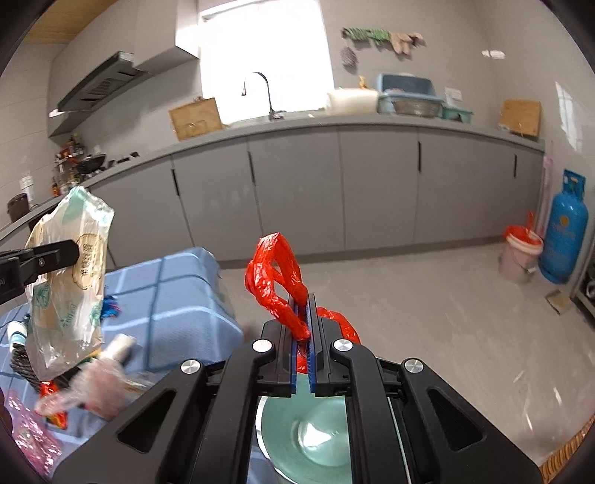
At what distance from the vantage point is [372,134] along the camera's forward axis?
945 mm

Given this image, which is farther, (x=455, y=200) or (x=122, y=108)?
(x=122, y=108)

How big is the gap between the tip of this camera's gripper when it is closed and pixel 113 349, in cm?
26.5

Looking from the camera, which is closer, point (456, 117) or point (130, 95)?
point (456, 117)

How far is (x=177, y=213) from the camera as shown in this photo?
3.783ft

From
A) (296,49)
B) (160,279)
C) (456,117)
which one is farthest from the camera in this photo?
(296,49)

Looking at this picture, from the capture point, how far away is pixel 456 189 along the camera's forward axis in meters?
1.035

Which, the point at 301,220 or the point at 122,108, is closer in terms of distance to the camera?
the point at 301,220

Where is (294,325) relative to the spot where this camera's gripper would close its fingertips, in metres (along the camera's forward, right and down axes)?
(-0.043, -0.003, -0.005)

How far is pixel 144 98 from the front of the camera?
128.6cm

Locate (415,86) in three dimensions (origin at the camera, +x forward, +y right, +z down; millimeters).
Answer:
(1075, 753, -1022)

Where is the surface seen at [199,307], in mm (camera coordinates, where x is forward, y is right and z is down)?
(315, -149, 94)

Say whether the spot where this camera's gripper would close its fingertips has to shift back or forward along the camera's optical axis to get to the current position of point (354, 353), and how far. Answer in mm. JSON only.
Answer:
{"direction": "back", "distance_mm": 57}

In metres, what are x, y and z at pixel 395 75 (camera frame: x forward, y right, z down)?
(1.059, 0.610, -1.070)

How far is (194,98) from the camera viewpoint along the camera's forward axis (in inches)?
52.36

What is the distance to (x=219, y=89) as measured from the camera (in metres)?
1.325

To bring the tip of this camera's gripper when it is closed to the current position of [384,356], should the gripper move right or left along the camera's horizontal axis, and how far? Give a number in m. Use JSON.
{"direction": "right", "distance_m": 0.307}

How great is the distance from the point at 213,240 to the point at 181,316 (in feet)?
3.248

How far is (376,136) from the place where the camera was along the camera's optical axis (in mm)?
948

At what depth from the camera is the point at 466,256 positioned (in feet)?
3.750

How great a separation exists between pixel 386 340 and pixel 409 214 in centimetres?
67.9

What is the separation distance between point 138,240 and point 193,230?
18.08 inches

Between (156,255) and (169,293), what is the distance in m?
1.175

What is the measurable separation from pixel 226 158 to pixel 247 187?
0.599ft

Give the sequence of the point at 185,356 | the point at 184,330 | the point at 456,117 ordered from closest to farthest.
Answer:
the point at 185,356, the point at 184,330, the point at 456,117

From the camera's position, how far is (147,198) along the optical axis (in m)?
1.114

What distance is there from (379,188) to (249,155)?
0.647 meters
